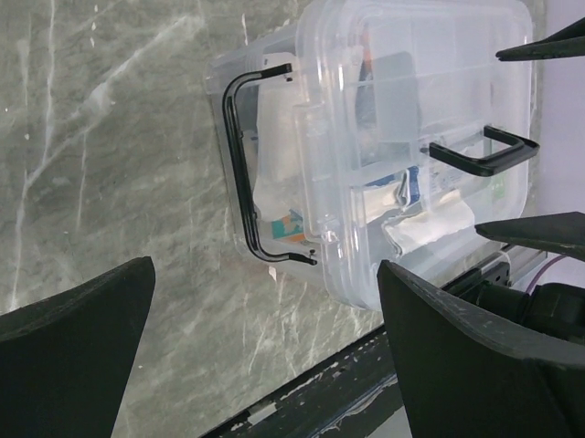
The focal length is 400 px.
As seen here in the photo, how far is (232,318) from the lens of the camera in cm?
31.7

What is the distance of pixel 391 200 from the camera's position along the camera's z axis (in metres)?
0.25

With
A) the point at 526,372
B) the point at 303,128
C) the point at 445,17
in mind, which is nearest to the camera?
the point at 526,372

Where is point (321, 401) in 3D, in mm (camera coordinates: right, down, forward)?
(29, 186, 399)

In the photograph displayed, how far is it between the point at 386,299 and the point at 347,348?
12.01 inches

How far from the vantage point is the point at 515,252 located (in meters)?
0.68

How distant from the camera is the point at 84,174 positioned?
0.766 ft

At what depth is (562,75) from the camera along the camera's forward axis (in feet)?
2.26

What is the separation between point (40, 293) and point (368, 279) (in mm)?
191

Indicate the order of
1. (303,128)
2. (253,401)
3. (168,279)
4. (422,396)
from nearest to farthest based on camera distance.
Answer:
(422,396), (303,128), (168,279), (253,401)

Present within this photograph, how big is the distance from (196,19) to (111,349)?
0.23 m

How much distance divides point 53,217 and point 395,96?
0.676 feet

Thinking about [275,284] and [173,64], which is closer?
[173,64]

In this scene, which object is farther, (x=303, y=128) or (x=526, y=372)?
(x=303, y=128)

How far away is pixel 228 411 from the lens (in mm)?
327

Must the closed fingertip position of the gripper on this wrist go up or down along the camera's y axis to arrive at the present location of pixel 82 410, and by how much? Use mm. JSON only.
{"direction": "down", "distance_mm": 29}

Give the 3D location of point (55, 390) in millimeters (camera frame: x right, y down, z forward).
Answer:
(-52, 38, 84)

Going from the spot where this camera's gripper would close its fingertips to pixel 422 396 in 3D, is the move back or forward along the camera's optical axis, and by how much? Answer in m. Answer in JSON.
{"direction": "back", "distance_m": 0.045}

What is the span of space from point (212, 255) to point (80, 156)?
114mm

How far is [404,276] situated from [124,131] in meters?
0.20

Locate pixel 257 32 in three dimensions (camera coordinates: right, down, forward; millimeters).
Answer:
(-27, -143, 300)

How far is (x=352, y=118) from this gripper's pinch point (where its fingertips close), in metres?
0.09

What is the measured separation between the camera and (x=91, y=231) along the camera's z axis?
0.24 m

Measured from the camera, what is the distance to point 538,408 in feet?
0.19

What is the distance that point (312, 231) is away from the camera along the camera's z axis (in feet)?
0.67

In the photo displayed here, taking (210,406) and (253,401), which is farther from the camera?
(253,401)

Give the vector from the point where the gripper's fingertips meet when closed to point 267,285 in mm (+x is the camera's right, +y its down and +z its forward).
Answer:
(-11, 38, 188)
